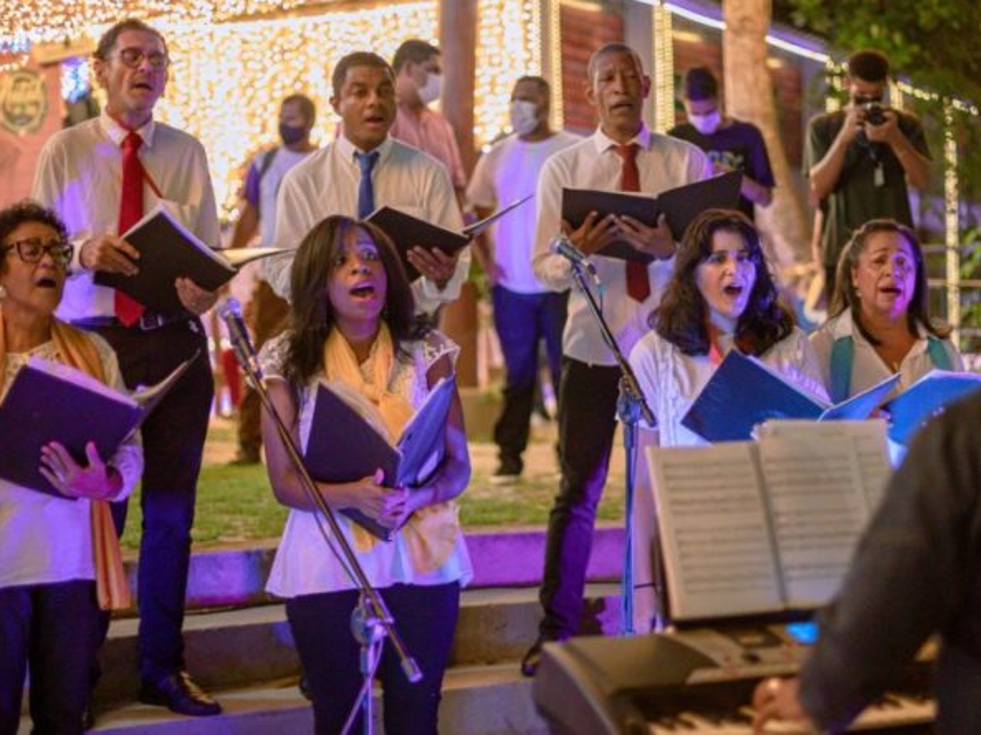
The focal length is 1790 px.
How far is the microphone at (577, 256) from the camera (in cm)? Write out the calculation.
Edge pixels: (558, 236), (594, 276)
Actual size across the view ~ 15.8 cm
Apparent size = sqrt((594 - 558)**2 + (276 - 236)**2) = 54 px
Distance from the camera = focal length * actual size / apparent size = 1790 * 15.8 / 54 = 523.7 cm
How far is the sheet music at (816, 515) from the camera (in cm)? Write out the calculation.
Edge pixels: (818, 421), (818, 608)
Actual size across the view ~ 35.5 cm
Apparent size = 608 - 421 = 187 px
Distance from the camera = focal length * actual size / apparent size = 1790 * 35.5 / 187 = 339.8 cm
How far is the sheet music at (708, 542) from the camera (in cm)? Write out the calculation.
Edge pixels: (704, 445), (728, 617)
Actual size across the view ~ 31.9 cm
Apparent size = sqrt((728 - 704)**2 + (617 - 445)**2) = 174 px
Distance from the camera = focal length * actual size / apparent size = 1790 * 31.9 / 174 = 328.2 cm
